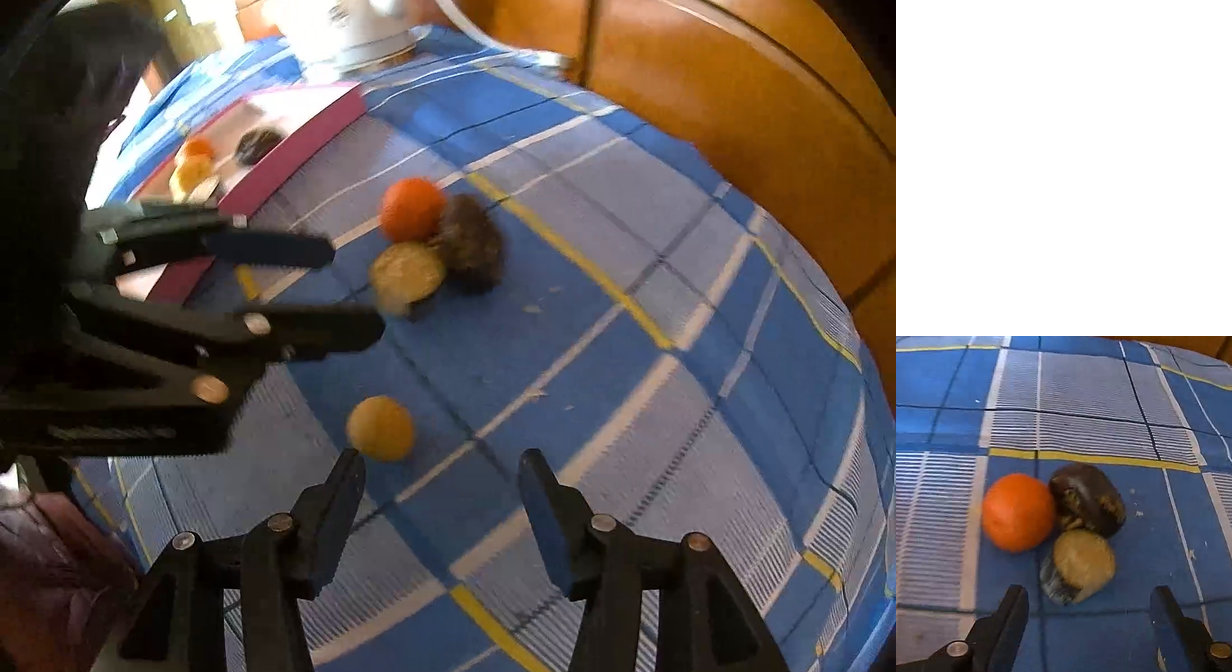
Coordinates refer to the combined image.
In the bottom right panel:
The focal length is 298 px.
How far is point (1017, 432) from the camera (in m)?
0.208
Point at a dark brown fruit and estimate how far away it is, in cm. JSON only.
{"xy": [1088, 499], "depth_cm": 14.3}
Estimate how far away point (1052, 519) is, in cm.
15.1
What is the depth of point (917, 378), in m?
0.219
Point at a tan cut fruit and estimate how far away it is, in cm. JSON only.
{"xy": [1079, 572], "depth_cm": 13.7}
